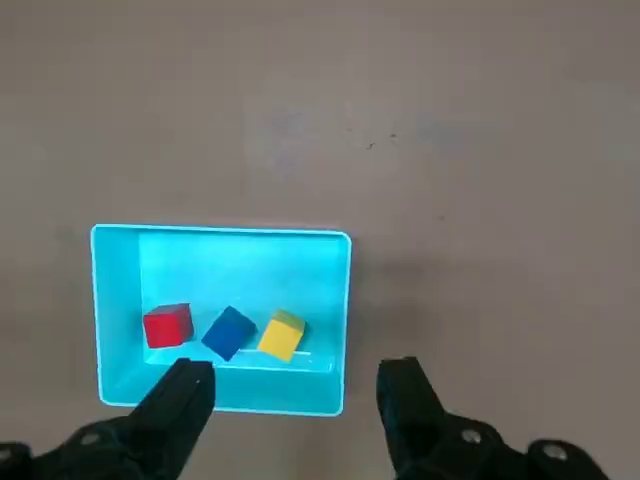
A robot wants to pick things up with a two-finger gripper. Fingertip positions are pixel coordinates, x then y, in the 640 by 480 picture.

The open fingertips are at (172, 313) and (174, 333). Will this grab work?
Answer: No

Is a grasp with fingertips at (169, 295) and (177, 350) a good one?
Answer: Yes

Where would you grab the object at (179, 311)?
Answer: [[149, 303], [196, 339]]

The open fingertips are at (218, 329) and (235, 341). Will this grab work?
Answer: No

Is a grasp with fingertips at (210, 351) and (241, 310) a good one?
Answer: Yes

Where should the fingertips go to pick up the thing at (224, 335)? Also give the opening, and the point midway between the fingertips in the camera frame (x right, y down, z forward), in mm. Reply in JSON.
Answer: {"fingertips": [[209, 317], [249, 346]], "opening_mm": 72, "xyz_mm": [-137, 129, 564]}

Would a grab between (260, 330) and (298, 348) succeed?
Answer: Yes

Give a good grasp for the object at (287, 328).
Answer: [[261, 323], [304, 343]]

